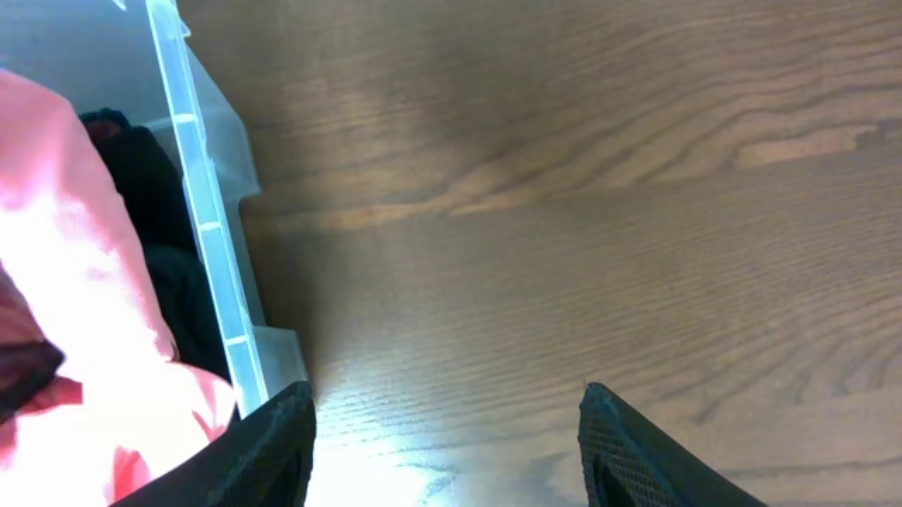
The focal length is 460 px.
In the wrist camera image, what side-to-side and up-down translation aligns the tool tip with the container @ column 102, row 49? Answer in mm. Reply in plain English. You'd go 194 mm left and 69 mm up.
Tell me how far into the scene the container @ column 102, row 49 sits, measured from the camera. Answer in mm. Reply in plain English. I'd say 252 mm.
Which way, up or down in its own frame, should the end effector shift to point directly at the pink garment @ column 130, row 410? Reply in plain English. It's down.
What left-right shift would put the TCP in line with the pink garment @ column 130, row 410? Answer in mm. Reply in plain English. My estimate is 124 mm left.
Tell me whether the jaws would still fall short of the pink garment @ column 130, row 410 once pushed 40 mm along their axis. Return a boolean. True
